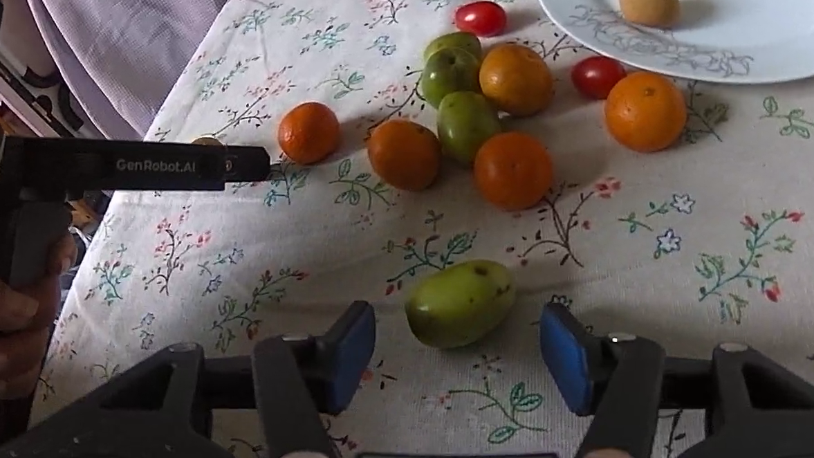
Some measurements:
> I need the width of the bigger orange located at (x=517, y=81).
about 1.4 inches
> I'm trying to figure out if the bigger orange located at (x=517, y=81) or the green fruit located at (x=460, y=303) is closer to the camera. Which?
the green fruit
> Width of the green fruit located at (x=460, y=303) please.
about 1.4 inches
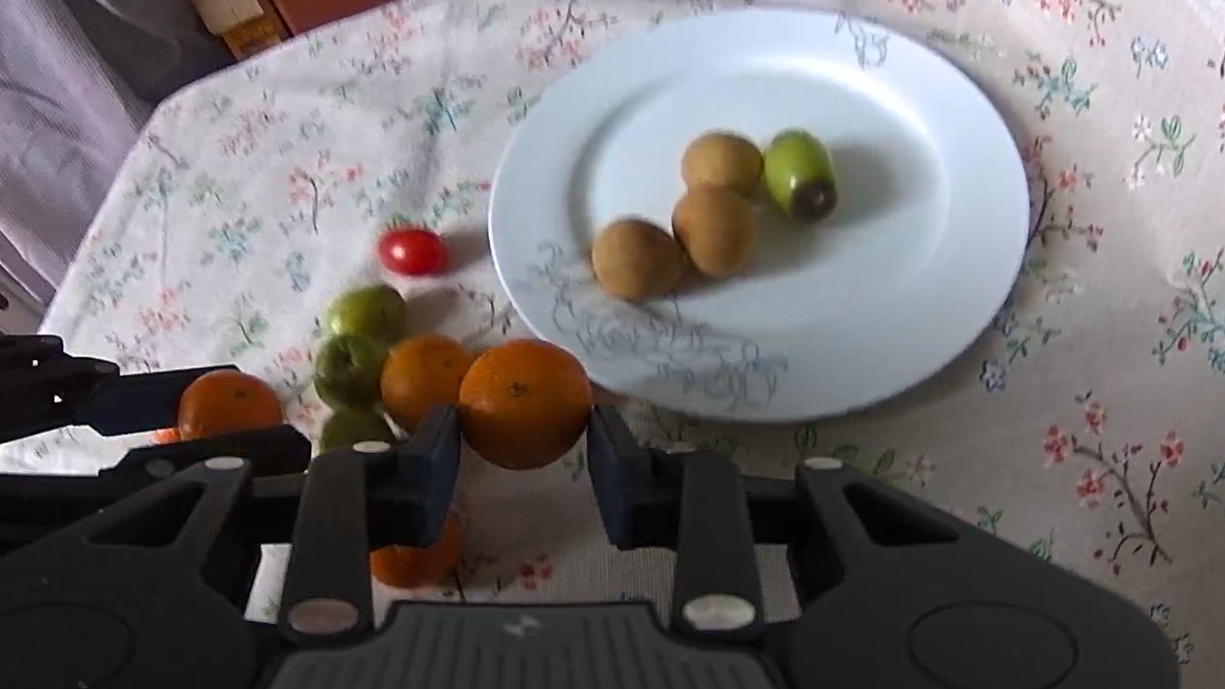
> I need the width of the brown fruit located at (x=711, y=217).
about 1.0 inches
> I'm trying to figure out if the white plate or the green fruit located at (x=375, y=310) is closer to the camera. Which?
the white plate
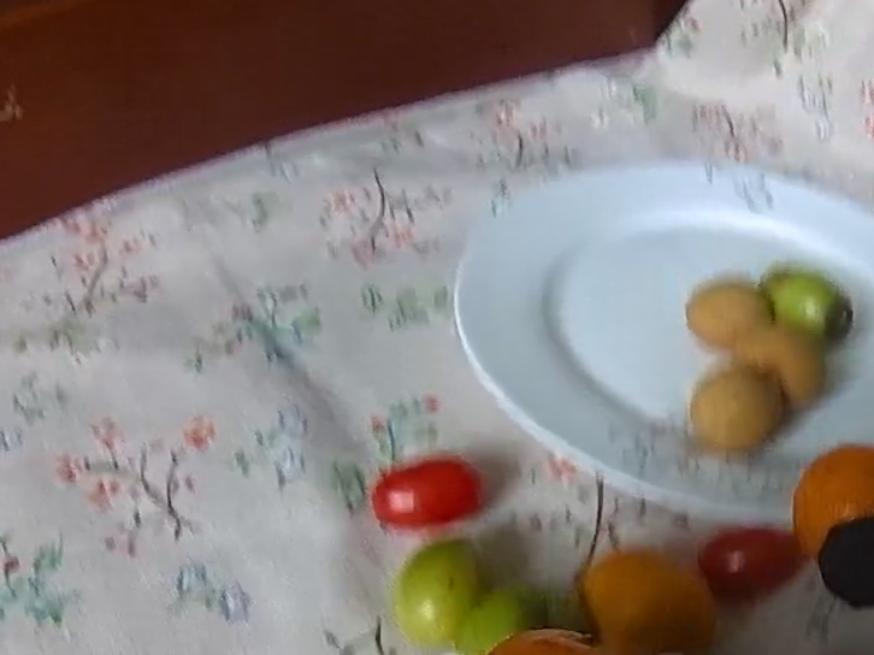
> I need the width of the small brown fruit located at (x=737, y=408).
about 1.2 inches
> I'm trying to figure out if the white plate or the small brown fruit located at (x=737, y=408) is closer to the camera. Which?
the small brown fruit
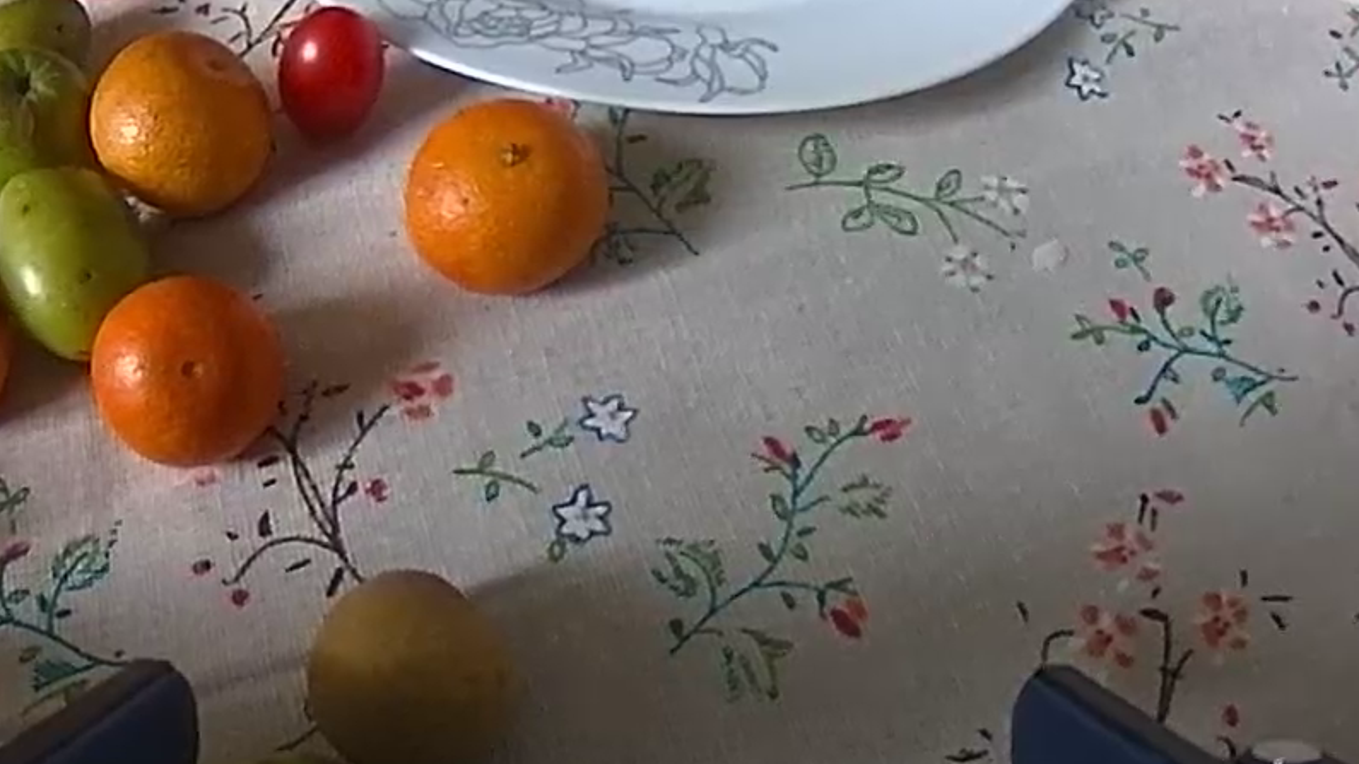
> I need the width of the orange located at (x=510, y=187).
about 1.3 inches
> I'm trying to figure out if the yellow-green fruit located at (x=414, y=689) or the green fruit located at (x=72, y=257) is closer to the camera. Which?
the yellow-green fruit
